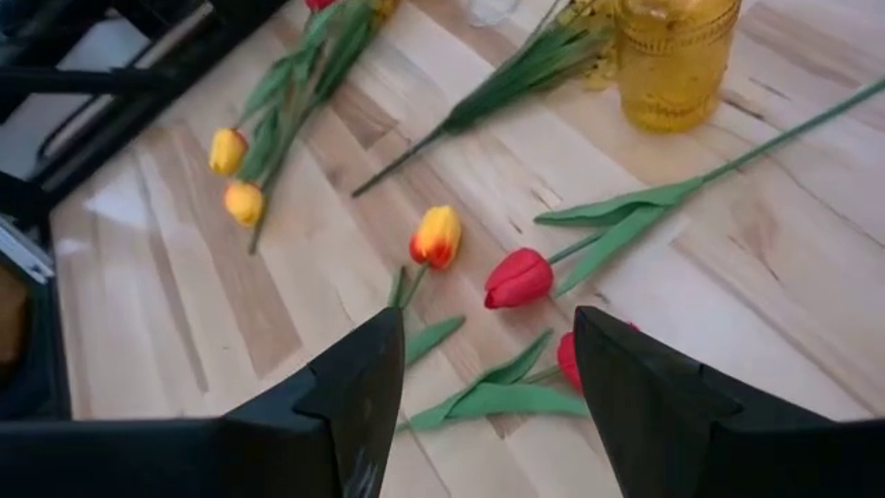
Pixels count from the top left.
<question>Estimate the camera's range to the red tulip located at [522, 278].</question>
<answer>The depth is 10.5 inches.</answer>
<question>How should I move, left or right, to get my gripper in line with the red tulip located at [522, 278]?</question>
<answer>I'd say right.</answer>
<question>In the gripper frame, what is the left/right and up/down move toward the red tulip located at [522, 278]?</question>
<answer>Go 1.3 inches right and 2.1 inches down.</answer>
